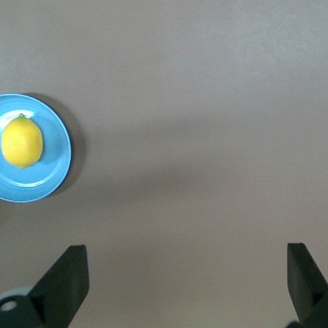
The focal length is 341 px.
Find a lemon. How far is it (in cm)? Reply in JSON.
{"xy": [21, 141], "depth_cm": 55.8}
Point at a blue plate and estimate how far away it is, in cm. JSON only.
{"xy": [52, 169], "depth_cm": 61.8}
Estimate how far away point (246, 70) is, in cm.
59.5
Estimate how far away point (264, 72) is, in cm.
59.5
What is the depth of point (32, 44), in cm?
59.9
